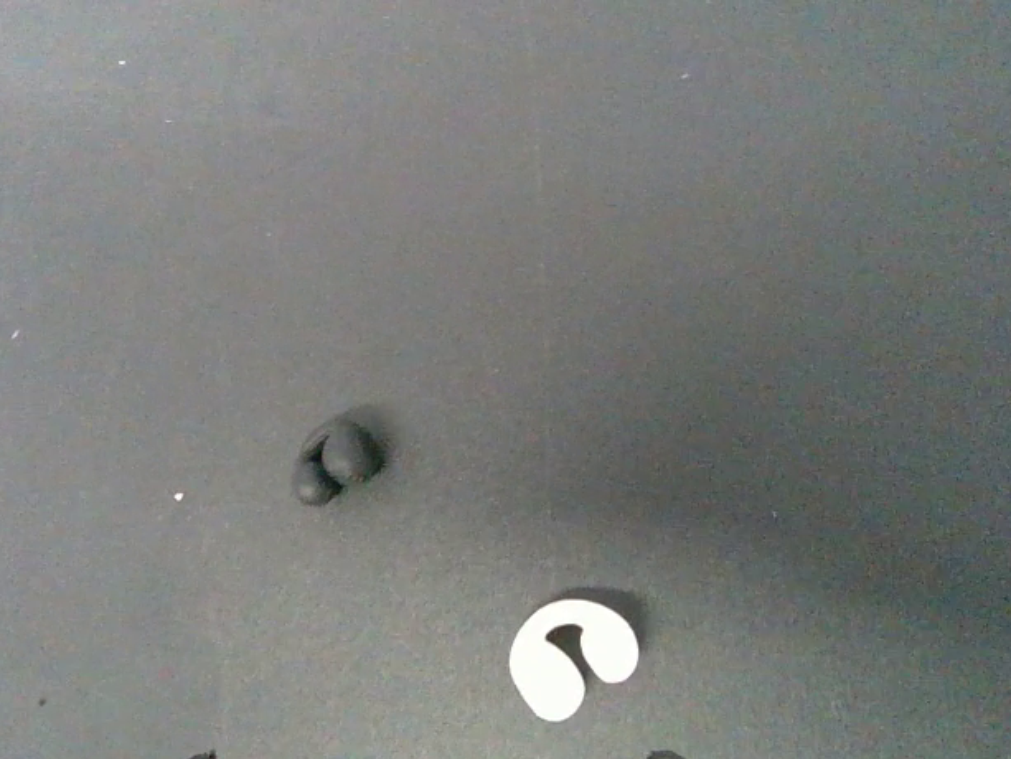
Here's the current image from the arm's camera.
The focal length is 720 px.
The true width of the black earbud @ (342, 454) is 2.6 cm.
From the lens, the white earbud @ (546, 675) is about 16.1 cm away.
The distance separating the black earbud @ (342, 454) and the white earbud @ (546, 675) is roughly 7.5 cm.
